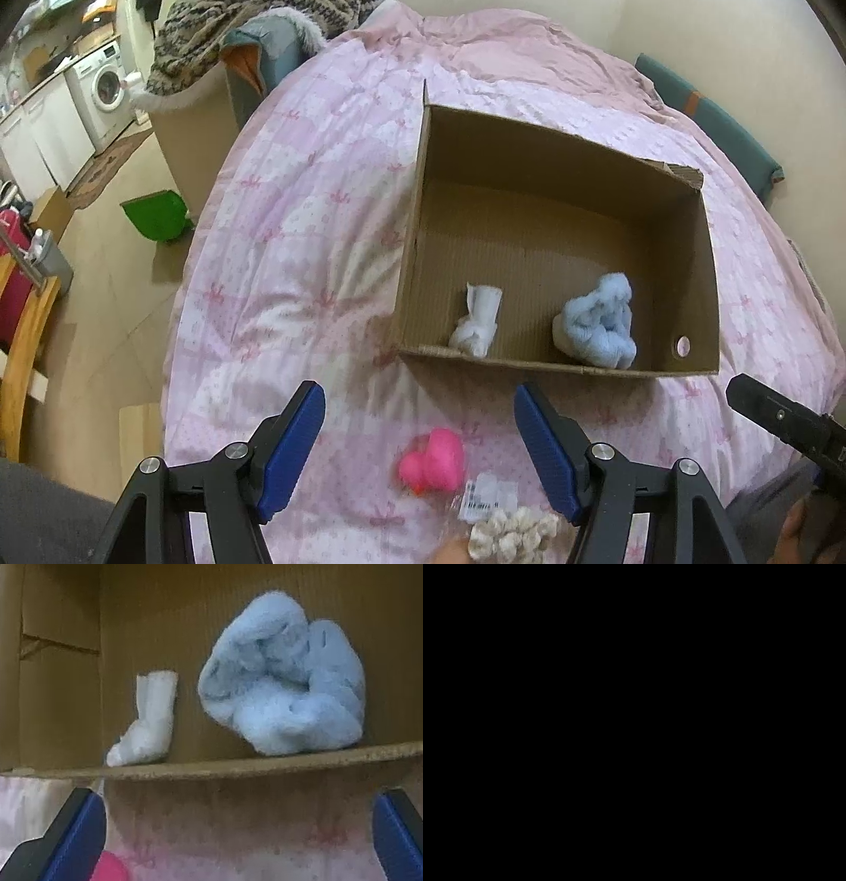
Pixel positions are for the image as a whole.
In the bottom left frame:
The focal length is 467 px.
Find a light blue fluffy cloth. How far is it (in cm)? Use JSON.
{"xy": [284, 688], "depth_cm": 24.7}
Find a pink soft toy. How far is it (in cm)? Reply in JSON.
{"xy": [108, 880], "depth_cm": 27.1}
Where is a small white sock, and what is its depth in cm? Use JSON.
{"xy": [148, 722], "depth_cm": 31.6}
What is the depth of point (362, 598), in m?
0.271
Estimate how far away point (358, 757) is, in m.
0.165
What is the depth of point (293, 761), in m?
0.182
